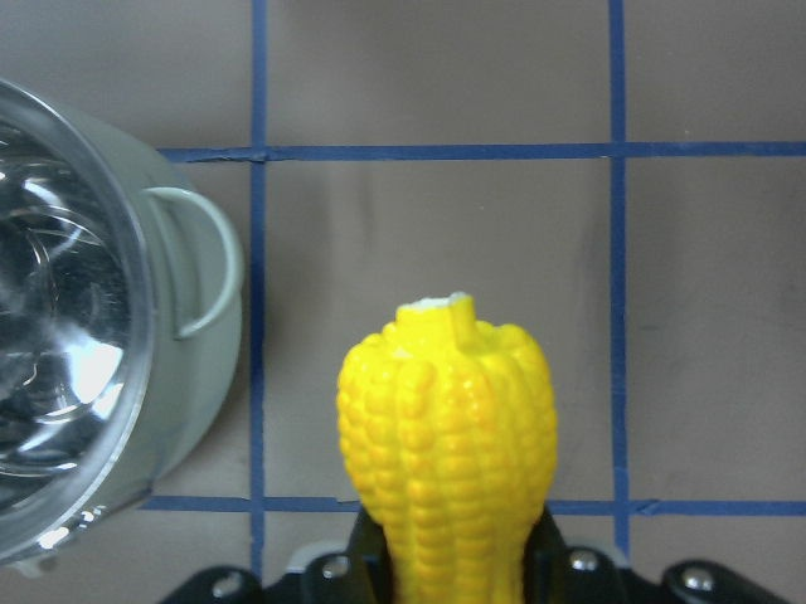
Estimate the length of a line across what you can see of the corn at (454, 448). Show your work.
True size: about 4.7 cm
Edge pixels: (341, 448), (556, 448)
Apparent size = 556 - 341 = 215 px
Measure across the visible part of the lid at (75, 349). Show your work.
True size: about 17.9 cm
Edge pixels: (75, 131), (75, 515)
Apparent size = 515 - 131 = 384 px
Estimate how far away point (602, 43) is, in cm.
38.7
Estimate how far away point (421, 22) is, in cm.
39.2
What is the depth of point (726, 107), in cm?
38.4
